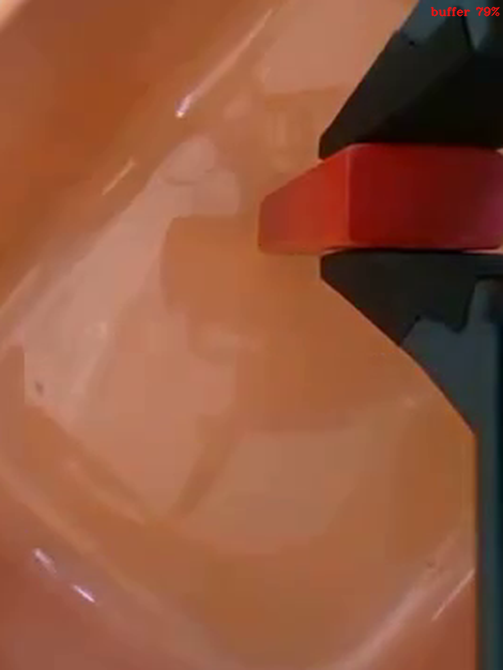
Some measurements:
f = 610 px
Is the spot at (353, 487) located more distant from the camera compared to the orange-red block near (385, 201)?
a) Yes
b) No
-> a)
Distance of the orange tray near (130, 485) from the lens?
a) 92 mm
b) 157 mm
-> b)
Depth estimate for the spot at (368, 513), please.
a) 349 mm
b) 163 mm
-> b)
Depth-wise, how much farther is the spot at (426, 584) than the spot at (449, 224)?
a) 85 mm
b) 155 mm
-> a)
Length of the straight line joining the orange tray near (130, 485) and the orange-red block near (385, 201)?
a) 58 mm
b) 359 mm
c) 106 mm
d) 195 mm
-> c)
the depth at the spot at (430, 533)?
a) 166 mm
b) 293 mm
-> a)
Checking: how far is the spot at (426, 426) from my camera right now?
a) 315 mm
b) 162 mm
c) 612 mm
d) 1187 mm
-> b)
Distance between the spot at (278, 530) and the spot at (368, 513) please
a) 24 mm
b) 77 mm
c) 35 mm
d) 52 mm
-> a)
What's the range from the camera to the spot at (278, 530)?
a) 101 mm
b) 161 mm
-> b)
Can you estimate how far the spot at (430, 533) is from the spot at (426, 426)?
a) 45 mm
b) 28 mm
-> b)
